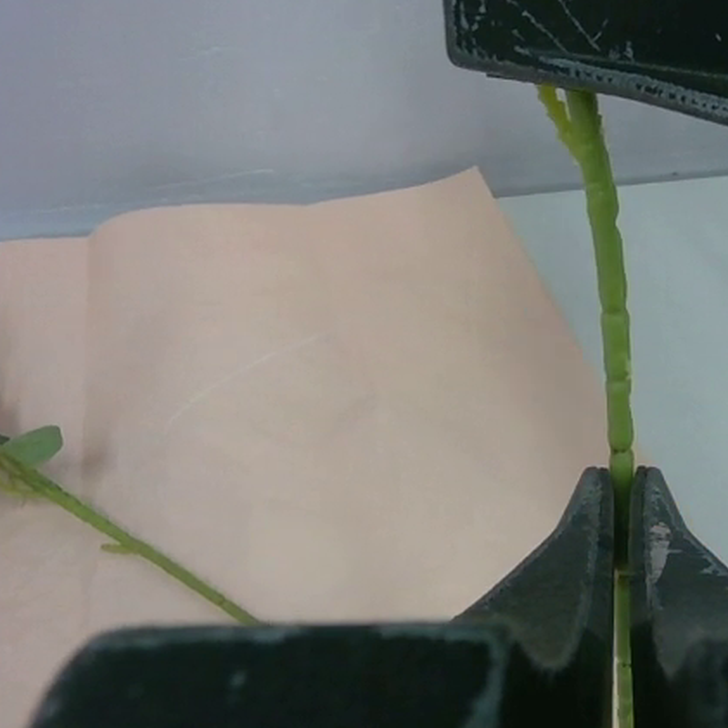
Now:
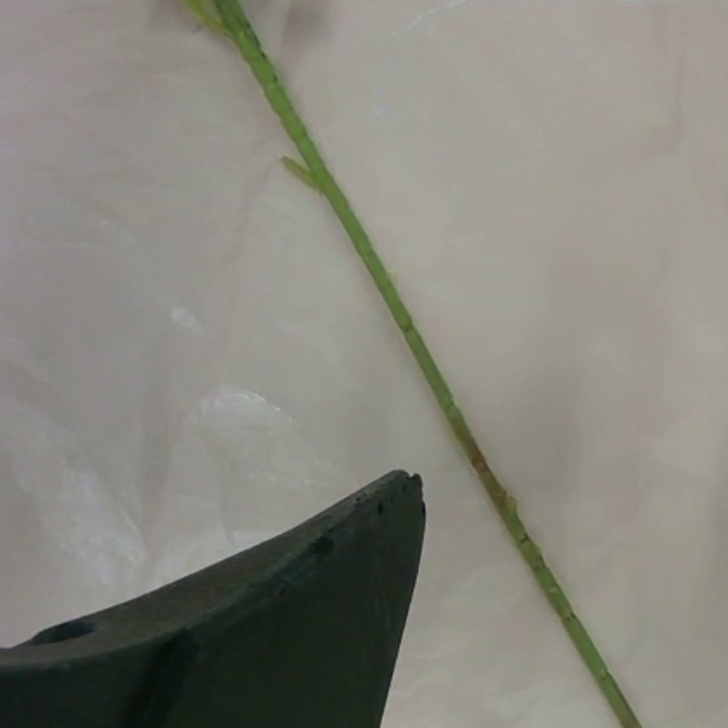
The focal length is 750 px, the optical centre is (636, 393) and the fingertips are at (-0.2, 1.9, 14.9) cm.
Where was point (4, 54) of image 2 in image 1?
out of view
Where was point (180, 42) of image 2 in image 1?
[12, 517]
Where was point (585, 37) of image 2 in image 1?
[287, 375]
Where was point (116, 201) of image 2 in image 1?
out of view
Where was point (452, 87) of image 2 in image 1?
[206, 448]
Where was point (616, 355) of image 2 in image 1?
[385, 546]
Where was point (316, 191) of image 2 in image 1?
[130, 554]
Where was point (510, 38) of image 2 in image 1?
[237, 402]
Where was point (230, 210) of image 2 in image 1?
[74, 595]
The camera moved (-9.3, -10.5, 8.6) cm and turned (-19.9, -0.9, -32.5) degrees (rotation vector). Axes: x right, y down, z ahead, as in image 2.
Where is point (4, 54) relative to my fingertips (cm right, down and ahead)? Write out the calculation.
Same point in image 1: out of view, so can't triangulate
Estimated depth ≈ 20.8 cm
Right of the camera ≈ -17.8 cm
Down from the camera ≈ -9.5 cm
Offset = (right, down, depth) - fingertips = (-17.8, -9.5, 20.8) - (-0.2, 1.9, 14.9) = (-17.6, -11.4, 5.9) cm
Is that point where the fingertips would close? no
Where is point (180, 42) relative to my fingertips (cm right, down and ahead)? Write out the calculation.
Same point in image 1: (12, 517)
Lens distortion: small
With the camera's turn undone = (12, 517) rotated by (19.9, 0.9, 32.5) degrees = (87, -114)
Shift in y = -114 - 42 = -156 px
Pixels from centre = -114 - 393 = -507 px
Depth = (focal length * move down - pixels from centre * move ahead) / shift = (750 * (-10.5) - (-507) * 8.6) / (-156) = (-7875 - (-4360.2)) / (-156) = -3514.8 / (-156) = 22.5 cm
Right of the camera ≈ -13.8 cm
Down from the camera ≈ -10.7 cm
Offset = (right, down, depth) - fingertips = (-13.8, -10.7, 22.5) - (-0.2, 1.9, 14.9) = (-13.6, -12.6, 7.6) cm
Is that point where the fingertips would close? no
